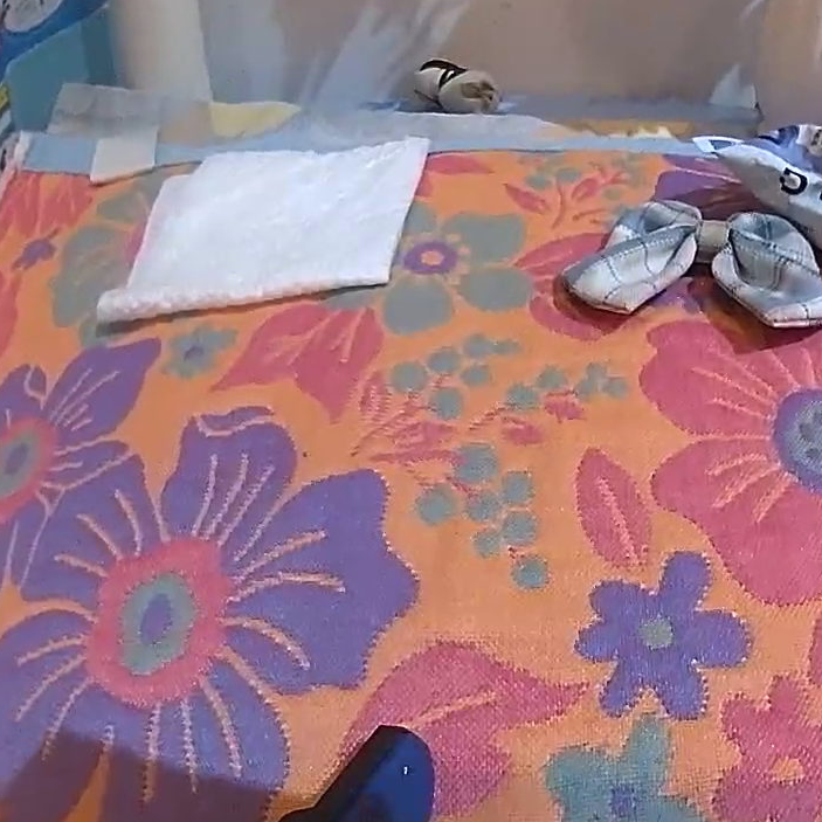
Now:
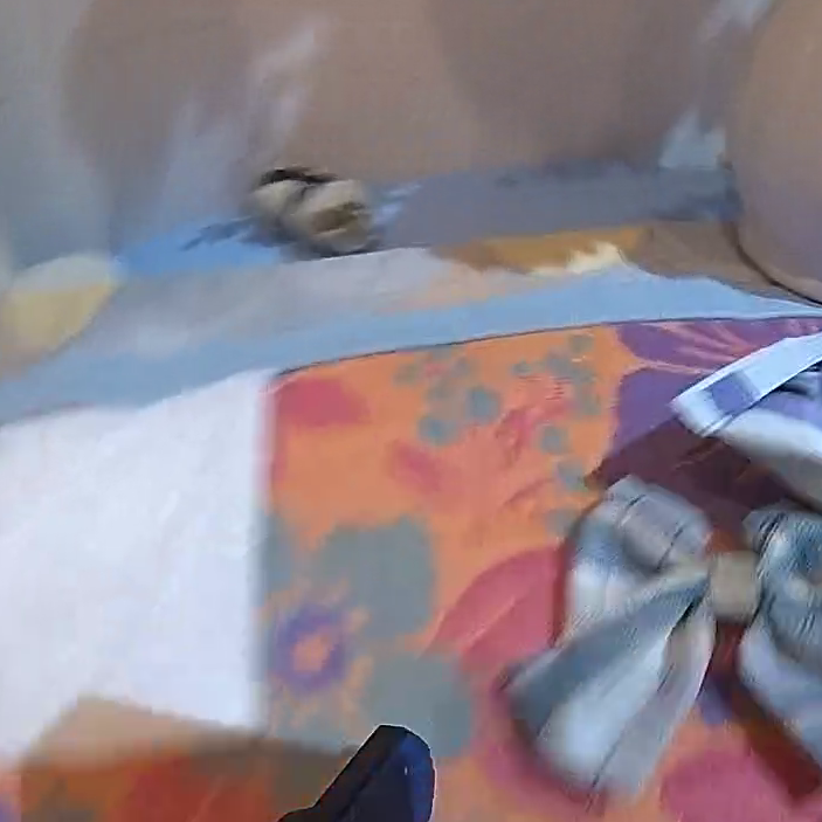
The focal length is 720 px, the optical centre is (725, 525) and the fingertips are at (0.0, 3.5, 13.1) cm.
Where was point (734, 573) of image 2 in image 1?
[714, 227]
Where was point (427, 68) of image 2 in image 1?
[550, 11]
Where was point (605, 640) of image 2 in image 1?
[627, 248]
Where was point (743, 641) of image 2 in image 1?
[715, 257]
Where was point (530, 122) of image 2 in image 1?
[617, 64]
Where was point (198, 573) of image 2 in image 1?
[356, 222]
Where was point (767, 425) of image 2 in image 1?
[741, 149]
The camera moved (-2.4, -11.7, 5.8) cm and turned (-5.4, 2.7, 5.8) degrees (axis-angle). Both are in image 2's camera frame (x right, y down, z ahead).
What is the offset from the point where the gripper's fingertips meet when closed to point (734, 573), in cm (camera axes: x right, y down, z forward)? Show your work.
Match in image 1: (714, 227)
Lens distortion: noticeable, but triangulation still works here
Without the rotation = (714, 227) rotated by (5.4, -2.7, -5.8) degrees = (644, 148)
Disparity in y = 148 - 573 = -425 px
Pixels from centre = 148 - 525 = -377 px
Depth = (focal length * move down - pixels from centre * move ahead) / disparity = (720 * (-11.7) - (-377) * 5.8) / (-425) = (-8424 - (-2186.6)) / (-425) = -6237.4 / (-425) = 14.7 cm
Right of the camera = (x - centre x) * depth / focal length = (734 - 725) * 14.7 / 720 = 0.2 cm
Down from the camera = (y - centre y) * depth / focal length = (573 - 525) * 14.7 / 720 = 1.0 cm
Offset = (right, down, depth) - fingertips = (0.2, 1.0, 14.7) - (0.0, 3.5, 13.1) = (0.2, -2.5, 1.6) cm
Between the fingers? no
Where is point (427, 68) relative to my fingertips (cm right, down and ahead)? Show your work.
Match in image 1: (550, 11)
Lens distortion: too large to triangulate
Estimated depth ≈ 21.4 cm
Right of the camera ≈ -11.2 cm
Down from the camera ≈ -17.2 cm
Offset = (right, down, depth) - fingertips = (-11.2, -17.2, 21.4) - (0.0, 3.5, 13.1) = (-11.2, -20.7, 8.3) cm
Between the fingers? no
